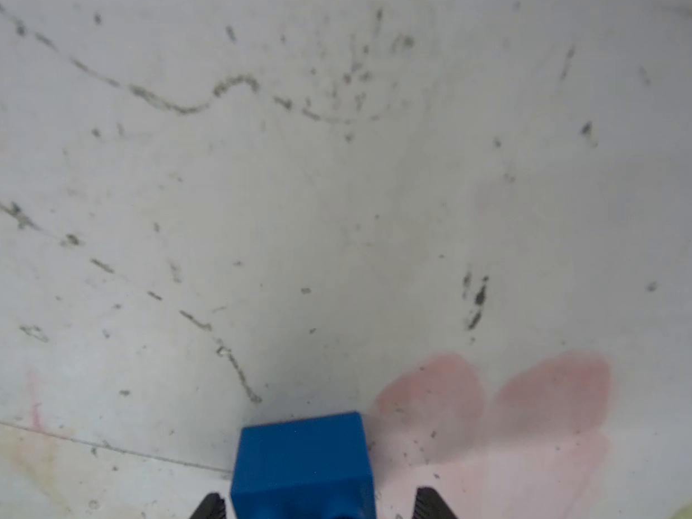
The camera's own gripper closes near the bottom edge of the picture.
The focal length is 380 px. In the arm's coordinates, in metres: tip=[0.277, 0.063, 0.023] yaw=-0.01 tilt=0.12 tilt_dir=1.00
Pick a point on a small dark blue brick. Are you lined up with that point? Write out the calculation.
Small dark blue brick: pixel (304, 509)
Going straight down, the gripper lands at: (318, 512)
Offset right in the picture ≈ -0.003 m
Offset up in the picture ≈ 0.007 m
Picture right, in the arm's axes = (cos(yaw), sin(yaw)) = (cos(-0.01), sin(-0.01)) = (1.000, -0.010)
Picture up, in the arm's axes = (-sin(yaw), cos(yaw)) = (0.010, 1.000)
Move = offset right × picture right + offset up × picture up = -0.003 × (1.000, -0.010) + 0.007 × (0.010, 1.000) = (-0.003, 0.007) m
Goal = tip + move = (0.277, 0.063) + (-0.003, 0.007) = (0.274, 0.070) m
Distance to move = √((-0.003)² + 0.007²) = 0.008 m
Lined up (within 0.02 m)? 0.008 < 0.02, so yes
